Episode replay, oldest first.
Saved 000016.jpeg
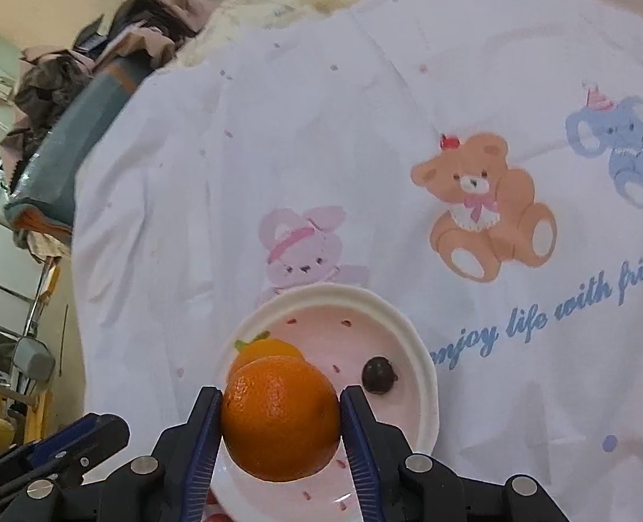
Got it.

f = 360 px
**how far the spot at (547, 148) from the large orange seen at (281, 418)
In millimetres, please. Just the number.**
296

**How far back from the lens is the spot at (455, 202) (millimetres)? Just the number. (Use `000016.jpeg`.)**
279

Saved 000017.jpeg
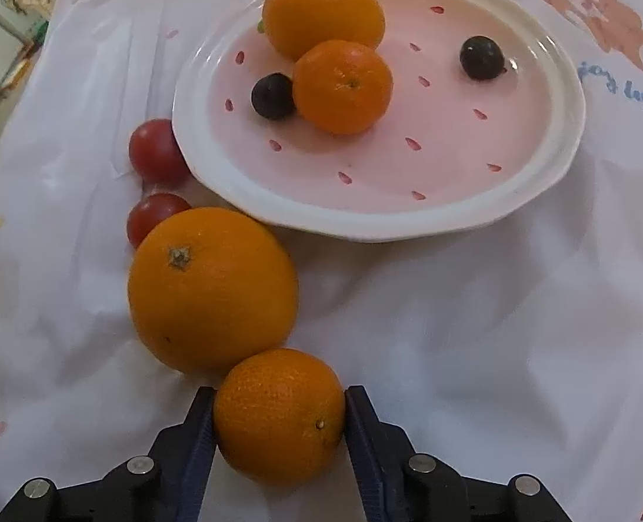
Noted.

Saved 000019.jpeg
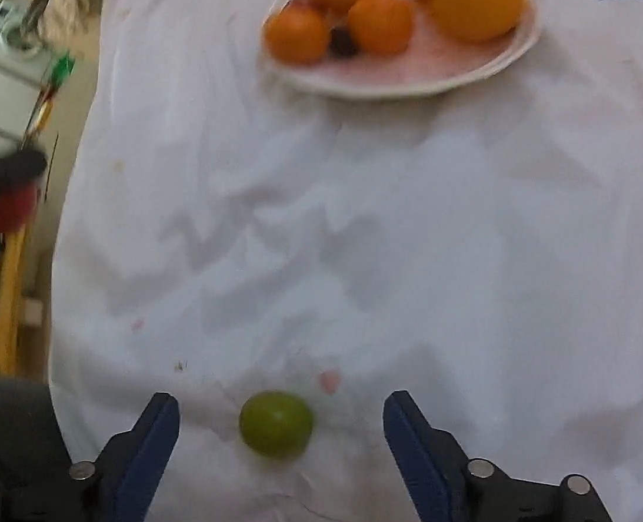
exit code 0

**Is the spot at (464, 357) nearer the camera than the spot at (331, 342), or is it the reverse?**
spot at (464, 357)

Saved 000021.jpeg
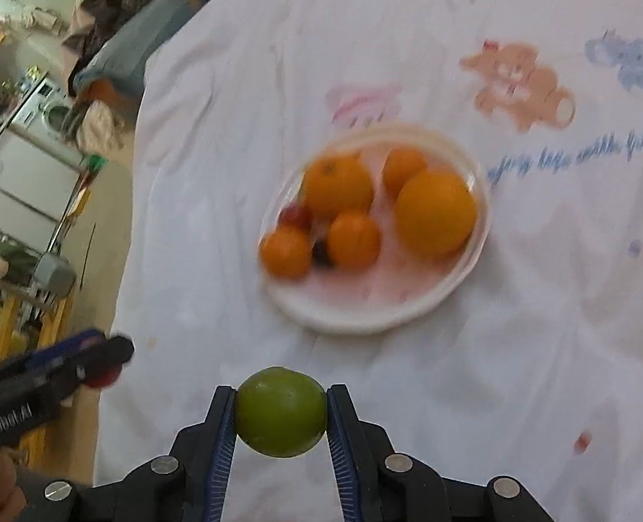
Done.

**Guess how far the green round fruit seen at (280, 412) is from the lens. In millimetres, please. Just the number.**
102

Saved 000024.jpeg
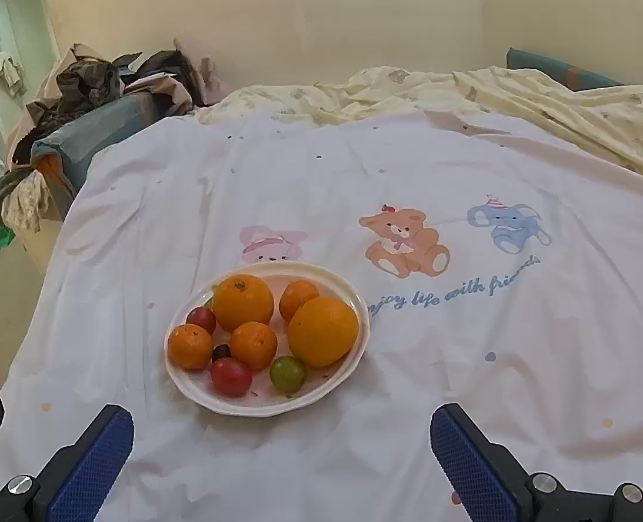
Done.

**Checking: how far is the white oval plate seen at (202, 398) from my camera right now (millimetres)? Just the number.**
276

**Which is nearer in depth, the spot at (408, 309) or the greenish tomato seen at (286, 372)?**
greenish tomato seen at (286, 372)

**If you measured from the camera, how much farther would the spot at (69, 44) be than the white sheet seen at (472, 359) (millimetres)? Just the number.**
924

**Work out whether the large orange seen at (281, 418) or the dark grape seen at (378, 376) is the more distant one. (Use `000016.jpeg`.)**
dark grape

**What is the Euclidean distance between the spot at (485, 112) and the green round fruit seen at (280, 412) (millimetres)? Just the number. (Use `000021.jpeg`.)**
312

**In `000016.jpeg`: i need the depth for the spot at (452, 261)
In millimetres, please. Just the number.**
259

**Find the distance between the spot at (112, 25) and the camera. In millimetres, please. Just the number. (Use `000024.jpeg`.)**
1250

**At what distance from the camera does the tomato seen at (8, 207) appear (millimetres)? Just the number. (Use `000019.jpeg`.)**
108

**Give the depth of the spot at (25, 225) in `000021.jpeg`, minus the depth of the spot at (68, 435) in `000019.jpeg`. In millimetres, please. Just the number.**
1630

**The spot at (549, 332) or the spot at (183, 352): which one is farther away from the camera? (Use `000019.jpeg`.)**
spot at (183, 352)

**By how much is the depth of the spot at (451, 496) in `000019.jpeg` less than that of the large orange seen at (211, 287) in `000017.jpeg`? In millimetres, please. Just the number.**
42

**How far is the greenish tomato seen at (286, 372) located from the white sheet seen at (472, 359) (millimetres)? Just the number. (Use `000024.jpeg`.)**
168

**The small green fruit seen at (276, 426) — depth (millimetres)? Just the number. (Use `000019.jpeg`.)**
136

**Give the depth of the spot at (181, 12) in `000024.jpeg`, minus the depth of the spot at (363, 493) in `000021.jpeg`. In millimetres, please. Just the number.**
1235

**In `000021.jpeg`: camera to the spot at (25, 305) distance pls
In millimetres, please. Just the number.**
1657

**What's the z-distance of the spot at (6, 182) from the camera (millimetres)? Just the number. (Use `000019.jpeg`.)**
100

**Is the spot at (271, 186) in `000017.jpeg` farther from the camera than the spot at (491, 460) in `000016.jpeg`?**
nope

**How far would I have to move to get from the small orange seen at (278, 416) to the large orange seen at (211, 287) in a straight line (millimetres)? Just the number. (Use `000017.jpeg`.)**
43

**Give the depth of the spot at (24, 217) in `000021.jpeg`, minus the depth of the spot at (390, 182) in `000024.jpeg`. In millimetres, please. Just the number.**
1251

